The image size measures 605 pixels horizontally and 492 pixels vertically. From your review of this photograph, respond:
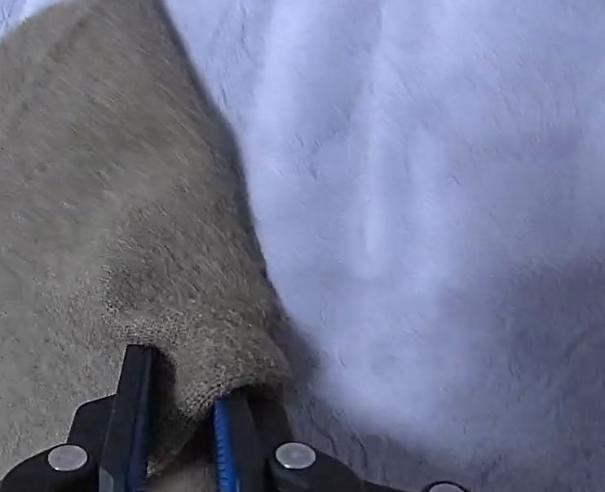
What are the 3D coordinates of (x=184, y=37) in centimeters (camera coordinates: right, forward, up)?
(-3.5, 14.6, 6.6)

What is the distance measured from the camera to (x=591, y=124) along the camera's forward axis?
0.299ft

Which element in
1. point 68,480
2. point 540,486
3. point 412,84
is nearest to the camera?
point 68,480

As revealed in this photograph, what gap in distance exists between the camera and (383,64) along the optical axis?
4.57 inches

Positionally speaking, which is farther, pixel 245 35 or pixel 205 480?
pixel 245 35

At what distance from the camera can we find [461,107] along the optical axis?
105 millimetres

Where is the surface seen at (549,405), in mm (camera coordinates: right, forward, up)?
(54, 93, -32)

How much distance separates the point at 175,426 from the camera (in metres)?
0.105

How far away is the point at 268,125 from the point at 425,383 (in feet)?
0.251

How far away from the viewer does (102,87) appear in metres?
0.140

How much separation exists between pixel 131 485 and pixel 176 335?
45 millimetres

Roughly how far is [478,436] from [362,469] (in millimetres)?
28

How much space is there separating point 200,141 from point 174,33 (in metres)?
0.045

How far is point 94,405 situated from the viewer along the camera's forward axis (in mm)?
95

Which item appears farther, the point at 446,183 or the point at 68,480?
the point at 446,183

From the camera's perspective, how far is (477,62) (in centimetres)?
10.3

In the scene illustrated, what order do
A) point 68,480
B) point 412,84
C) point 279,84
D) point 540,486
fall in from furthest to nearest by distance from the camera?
point 279,84 → point 412,84 → point 540,486 → point 68,480

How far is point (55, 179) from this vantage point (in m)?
0.144

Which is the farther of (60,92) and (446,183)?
(60,92)

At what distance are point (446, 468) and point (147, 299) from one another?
3.25 inches

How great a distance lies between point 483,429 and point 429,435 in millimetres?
12

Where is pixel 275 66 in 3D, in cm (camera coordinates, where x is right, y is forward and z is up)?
(-0.6, 13.3, 4.9)

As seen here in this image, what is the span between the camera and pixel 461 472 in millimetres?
99
